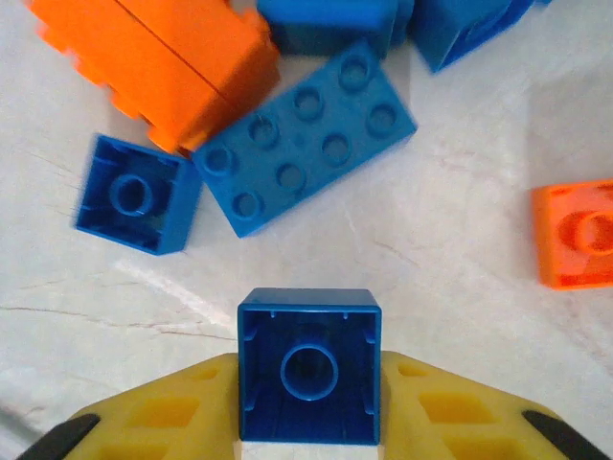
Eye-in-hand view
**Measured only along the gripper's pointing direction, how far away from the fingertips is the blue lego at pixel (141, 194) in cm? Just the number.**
5.4

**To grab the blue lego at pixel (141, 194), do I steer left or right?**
left

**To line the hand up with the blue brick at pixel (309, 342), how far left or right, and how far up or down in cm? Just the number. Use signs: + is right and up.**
+0.0, +1.4

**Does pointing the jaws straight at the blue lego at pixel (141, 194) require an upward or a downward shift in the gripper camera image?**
up

